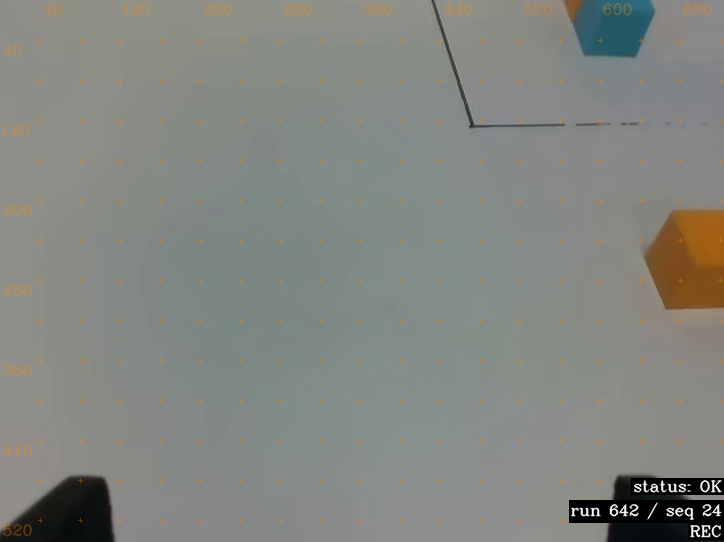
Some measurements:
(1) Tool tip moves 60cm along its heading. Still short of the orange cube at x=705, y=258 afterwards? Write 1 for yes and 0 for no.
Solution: 0
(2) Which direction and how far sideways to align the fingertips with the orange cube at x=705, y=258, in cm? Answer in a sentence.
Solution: The lateral move that lines the hand up with the orange cube at x=705, y=258 is 18.8cm to the right.
